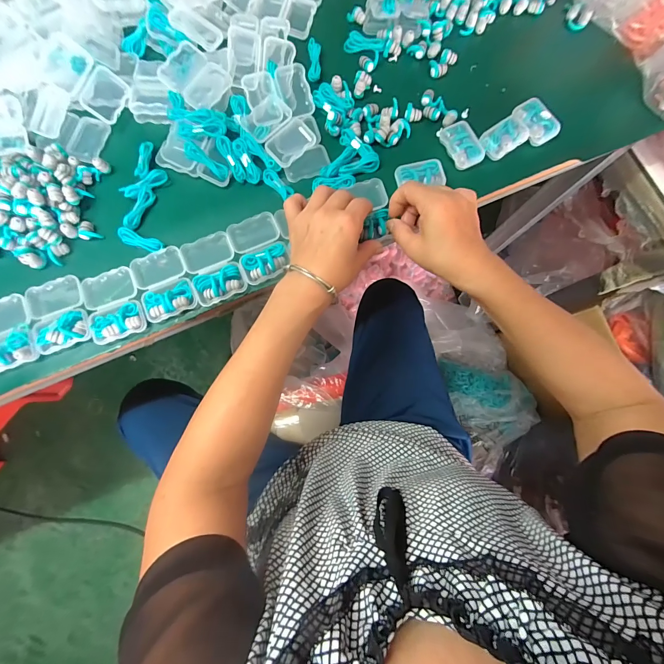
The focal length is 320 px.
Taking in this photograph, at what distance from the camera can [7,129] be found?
380mm

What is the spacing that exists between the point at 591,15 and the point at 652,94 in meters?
0.134

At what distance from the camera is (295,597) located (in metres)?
0.218

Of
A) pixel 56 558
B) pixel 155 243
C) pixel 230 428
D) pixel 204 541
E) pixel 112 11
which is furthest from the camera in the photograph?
pixel 56 558

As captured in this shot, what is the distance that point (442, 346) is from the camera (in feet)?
3.219

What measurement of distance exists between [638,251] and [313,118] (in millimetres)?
585

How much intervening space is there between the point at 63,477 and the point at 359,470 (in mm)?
1135

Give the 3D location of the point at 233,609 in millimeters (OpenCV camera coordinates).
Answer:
(-61, 172, 200)

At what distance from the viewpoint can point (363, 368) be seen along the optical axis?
0.553 meters

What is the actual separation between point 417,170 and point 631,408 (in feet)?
1.045

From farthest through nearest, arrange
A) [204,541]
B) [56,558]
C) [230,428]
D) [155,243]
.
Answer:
1. [56,558]
2. [155,243]
3. [230,428]
4. [204,541]

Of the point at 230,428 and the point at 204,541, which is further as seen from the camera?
the point at 230,428

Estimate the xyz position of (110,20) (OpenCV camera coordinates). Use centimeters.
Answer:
(-27.4, -38.6, 40.0)

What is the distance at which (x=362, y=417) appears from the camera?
0.514 m

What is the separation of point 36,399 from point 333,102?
1204 mm

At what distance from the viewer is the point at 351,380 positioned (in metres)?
0.557

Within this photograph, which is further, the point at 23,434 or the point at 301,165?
the point at 23,434

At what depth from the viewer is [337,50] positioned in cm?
42.3

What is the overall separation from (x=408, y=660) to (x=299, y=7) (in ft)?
2.164

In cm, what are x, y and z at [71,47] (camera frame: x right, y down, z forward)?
(-29.5, -32.2, 36.6)

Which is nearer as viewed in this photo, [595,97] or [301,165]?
[301,165]

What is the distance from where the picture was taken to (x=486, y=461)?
2.870ft

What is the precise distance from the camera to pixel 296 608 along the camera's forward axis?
210 millimetres
